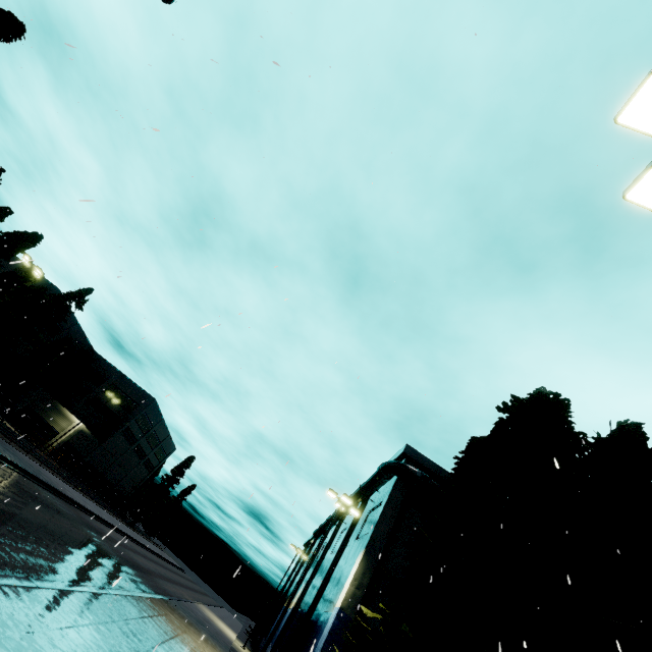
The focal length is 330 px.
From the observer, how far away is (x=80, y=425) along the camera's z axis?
4503 centimetres

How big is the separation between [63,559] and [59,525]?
6.01 meters

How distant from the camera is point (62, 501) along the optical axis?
2412cm

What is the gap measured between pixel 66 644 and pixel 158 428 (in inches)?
2577

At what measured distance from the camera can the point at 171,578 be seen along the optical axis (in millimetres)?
39219

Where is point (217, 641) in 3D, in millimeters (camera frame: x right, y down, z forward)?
(-7447, 21641, 22375)

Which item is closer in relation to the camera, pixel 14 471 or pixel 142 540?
pixel 14 471

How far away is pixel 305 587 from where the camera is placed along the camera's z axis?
1345 inches

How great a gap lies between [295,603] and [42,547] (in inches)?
1200

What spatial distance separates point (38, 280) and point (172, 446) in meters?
44.3

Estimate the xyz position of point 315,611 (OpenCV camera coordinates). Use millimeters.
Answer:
(-829, 22133, 25250)

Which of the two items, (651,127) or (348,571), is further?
(348,571)

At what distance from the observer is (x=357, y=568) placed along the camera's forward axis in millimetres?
19422

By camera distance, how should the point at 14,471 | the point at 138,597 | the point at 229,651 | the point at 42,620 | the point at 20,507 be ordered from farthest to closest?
the point at 229,651
the point at 14,471
the point at 138,597
the point at 20,507
the point at 42,620

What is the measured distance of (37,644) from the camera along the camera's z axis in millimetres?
5719

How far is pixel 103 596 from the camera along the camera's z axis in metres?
11.0

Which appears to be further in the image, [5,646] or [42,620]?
[42,620]

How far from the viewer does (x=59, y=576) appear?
34.6 ft

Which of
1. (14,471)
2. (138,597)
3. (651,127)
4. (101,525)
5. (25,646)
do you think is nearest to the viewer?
(651,127)

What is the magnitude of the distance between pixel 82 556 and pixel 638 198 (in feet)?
74.7

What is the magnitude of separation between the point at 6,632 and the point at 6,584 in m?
1.80

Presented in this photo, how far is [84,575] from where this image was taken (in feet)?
41.8

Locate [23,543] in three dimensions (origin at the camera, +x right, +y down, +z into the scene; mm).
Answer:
(-9772, 7037, 10547)
